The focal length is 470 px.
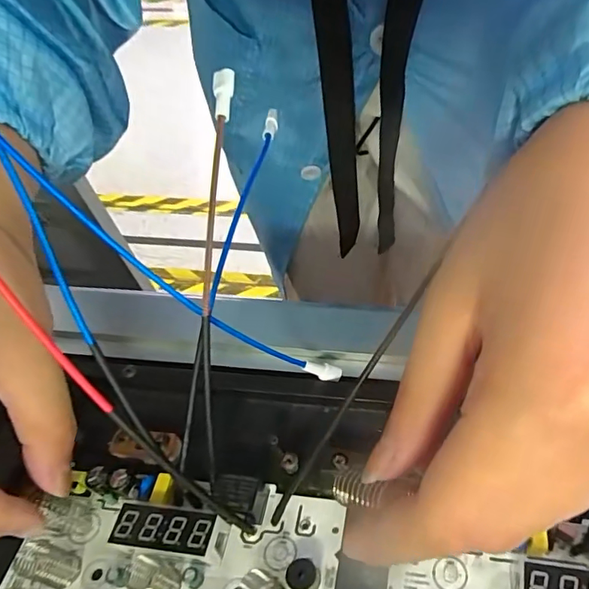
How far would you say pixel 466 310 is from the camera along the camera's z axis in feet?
0.376

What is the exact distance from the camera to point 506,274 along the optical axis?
3.95 inches

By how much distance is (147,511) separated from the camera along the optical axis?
19.3 centimetres

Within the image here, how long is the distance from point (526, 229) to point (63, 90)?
232 millimetres

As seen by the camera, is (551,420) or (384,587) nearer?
(551,420)

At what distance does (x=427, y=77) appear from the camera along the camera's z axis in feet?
1.219

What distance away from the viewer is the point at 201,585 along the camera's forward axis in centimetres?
18.6

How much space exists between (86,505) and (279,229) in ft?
1.315

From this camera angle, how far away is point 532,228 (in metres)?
0.100

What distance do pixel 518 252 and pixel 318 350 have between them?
156 mm

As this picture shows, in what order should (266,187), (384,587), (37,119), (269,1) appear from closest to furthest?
1. (384,587)
2. (37,119)
3. (269,1)
4. (266,187)

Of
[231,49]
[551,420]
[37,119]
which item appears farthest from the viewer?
[231,49]

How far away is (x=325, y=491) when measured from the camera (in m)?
0.204

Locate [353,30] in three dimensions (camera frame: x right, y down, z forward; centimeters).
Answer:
(4.8, -18.7, 36.5)

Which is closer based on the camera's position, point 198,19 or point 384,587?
point 384,587

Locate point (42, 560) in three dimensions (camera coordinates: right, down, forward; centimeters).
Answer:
(-10.4, 11.3, 20.5)

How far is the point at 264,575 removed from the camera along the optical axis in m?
0.184

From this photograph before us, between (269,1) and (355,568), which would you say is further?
(269,1)

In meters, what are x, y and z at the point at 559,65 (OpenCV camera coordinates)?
(0.071, -0.060, 0.124)

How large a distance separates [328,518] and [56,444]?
0.371 feet

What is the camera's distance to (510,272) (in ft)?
0.327

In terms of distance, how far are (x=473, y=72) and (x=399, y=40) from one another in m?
0.062

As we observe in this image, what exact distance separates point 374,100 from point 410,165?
2.37 inches
